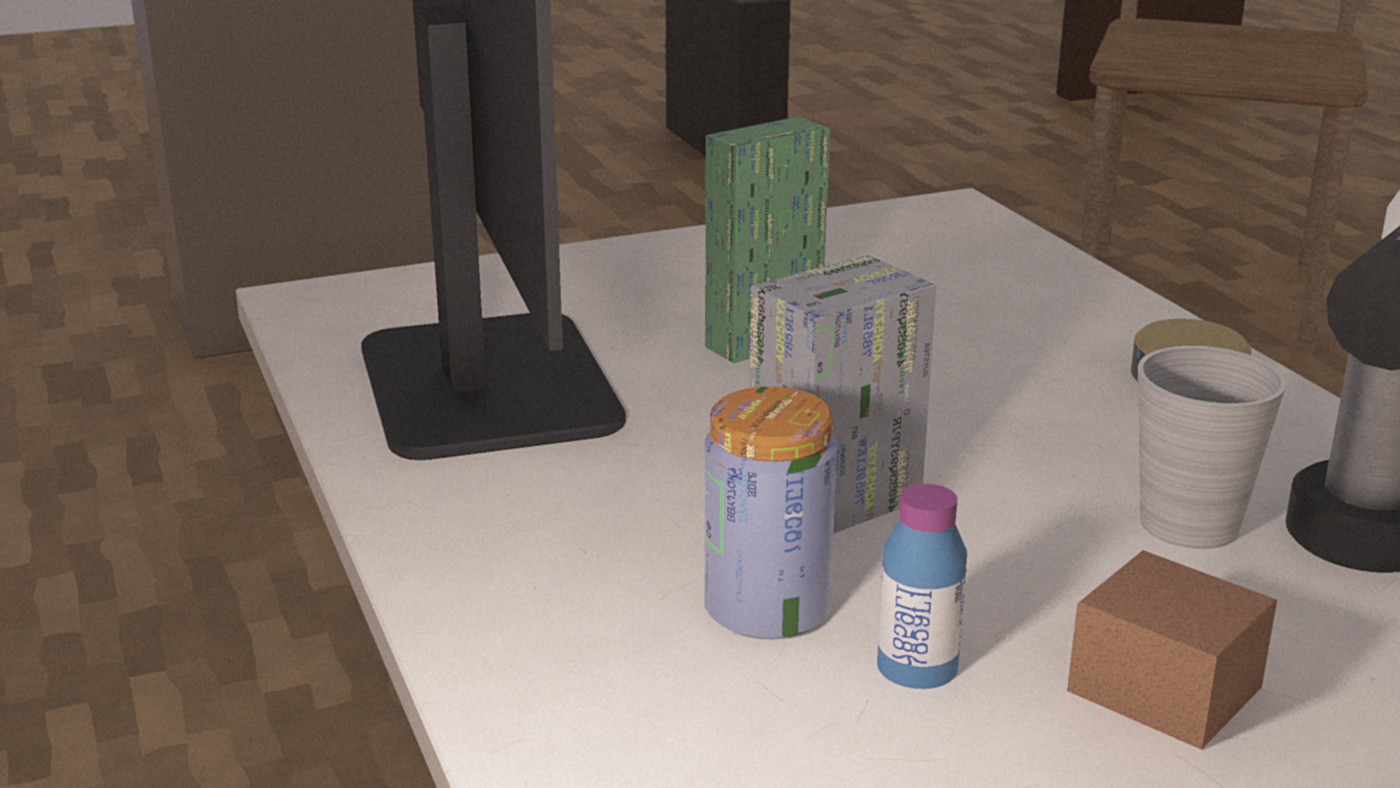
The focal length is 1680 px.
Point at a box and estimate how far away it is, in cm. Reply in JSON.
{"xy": [856, 368], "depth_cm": 102.2}
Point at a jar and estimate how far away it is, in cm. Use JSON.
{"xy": [769, 512], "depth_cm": 91.3}
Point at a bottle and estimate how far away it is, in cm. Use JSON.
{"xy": [922, 591], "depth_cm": 88.6}
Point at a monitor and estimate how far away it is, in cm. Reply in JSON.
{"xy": [517, 208], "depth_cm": 101.4}
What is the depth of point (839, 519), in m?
1.062
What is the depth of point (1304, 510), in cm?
103.7
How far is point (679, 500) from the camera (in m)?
1.103
